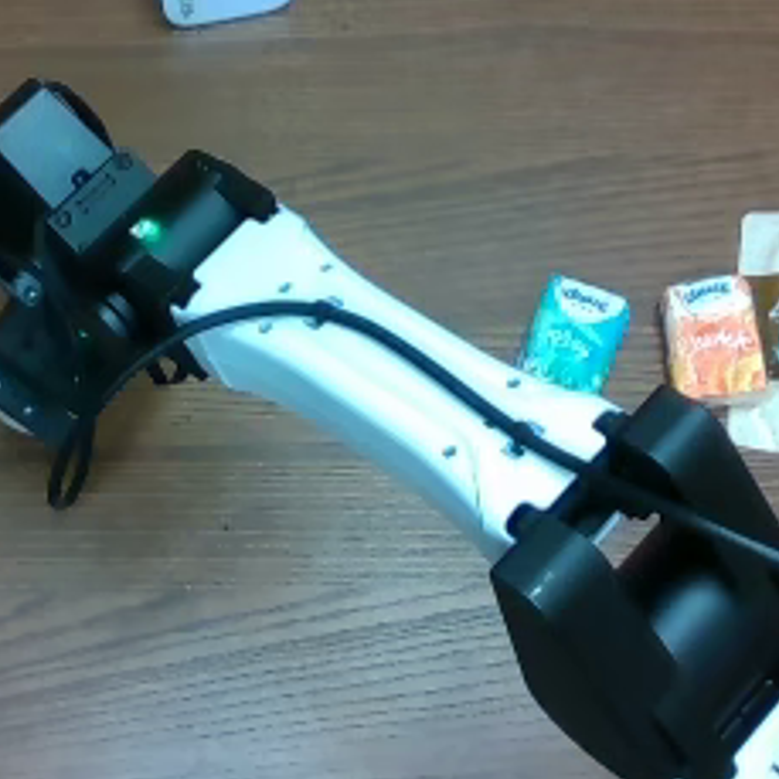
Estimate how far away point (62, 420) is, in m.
0.809
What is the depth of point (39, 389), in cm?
80.0
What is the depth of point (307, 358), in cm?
56.9
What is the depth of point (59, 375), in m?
0.784
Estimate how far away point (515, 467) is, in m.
0.518
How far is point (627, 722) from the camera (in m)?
0.510
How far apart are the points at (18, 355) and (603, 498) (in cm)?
34.9
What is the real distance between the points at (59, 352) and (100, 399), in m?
0.032
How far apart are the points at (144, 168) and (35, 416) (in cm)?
17.4
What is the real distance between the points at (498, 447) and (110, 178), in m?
0.237
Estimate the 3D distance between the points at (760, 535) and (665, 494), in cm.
4.3
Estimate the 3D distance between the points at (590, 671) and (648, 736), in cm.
3.9
